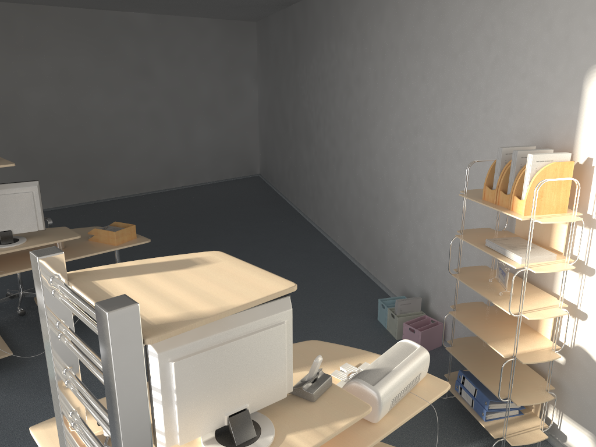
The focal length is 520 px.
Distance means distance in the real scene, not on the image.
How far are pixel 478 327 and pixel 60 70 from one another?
23.8 ft

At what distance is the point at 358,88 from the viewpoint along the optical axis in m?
5.36

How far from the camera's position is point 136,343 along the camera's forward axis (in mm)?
1156

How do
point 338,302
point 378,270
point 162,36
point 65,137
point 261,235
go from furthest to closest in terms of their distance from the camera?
point 162,36 → point 65,137 → point 261,235 → point 378,270 → point 338,302

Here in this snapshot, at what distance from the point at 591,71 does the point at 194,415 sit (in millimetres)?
2398

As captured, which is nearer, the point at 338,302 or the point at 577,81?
the point at 577,81

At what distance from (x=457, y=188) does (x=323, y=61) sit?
3.22 m

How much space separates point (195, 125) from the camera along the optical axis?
9499mm

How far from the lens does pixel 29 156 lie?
771 cm

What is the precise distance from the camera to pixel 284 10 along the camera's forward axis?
25.9 ft

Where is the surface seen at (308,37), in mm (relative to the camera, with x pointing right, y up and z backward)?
(135, 2470, -6856)

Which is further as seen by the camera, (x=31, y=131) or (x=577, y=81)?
(x=31, y=131)

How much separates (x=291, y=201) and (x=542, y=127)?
5727mm

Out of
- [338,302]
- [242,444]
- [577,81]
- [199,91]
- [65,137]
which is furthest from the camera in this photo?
[199,91]

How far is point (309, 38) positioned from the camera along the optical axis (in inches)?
268

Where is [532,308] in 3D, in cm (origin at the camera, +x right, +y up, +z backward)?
(121, -44, -267)

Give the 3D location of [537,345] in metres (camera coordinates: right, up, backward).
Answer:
(1.30, -0.66, -2.80)

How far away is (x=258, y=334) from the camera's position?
169 centimetres

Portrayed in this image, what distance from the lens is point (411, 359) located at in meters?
2.20

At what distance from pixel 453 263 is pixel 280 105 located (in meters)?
5.42

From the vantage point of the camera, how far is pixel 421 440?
2995 millimetres

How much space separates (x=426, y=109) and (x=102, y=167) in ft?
20.1

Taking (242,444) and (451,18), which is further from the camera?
(451,18)
